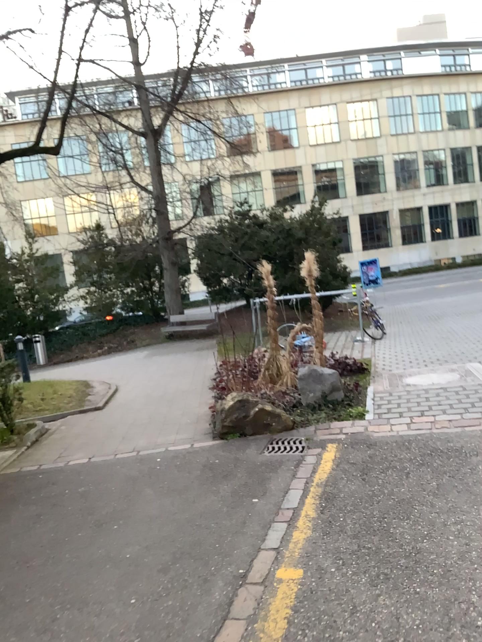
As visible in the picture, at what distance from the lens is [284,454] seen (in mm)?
4648

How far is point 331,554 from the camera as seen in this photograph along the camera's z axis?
9.37 ft

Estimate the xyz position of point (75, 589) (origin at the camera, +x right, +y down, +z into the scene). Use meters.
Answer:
(-0.87, 1.45, 2.83)

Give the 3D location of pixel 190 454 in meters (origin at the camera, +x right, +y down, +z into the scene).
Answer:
(-0.45, 1.29, 4.95)

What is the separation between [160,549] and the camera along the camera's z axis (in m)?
3.16

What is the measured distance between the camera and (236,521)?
342 centimetres

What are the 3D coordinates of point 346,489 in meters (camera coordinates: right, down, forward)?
(0.73, 1.21, 3.69)

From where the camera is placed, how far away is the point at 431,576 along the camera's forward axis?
2.53m

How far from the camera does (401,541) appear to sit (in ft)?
9.46

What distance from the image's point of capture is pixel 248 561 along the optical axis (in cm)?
292

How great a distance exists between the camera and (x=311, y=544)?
3.00m

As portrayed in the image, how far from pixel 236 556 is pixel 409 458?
1718 mm

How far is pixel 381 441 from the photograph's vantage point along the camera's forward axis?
458cm

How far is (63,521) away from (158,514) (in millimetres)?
677
